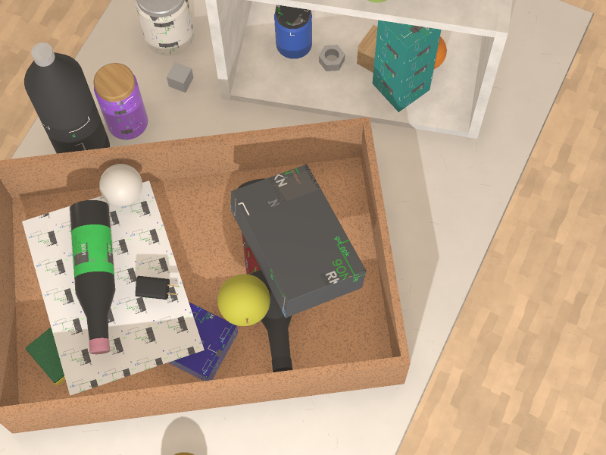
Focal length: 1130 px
Input: From the camera, how far is the box located at 404,61? No need to be exact.
Output: about 1.7 meters
Input: how much further back is the spot at 4,150 compared to the charger located at 153,287
No need to be exact.
Output: about 0.9 meters
Input: Quick one: how much further out is the spot at 603,453 than the nut located at 332,51? No need to be exact.
Output: about 0.4 meters
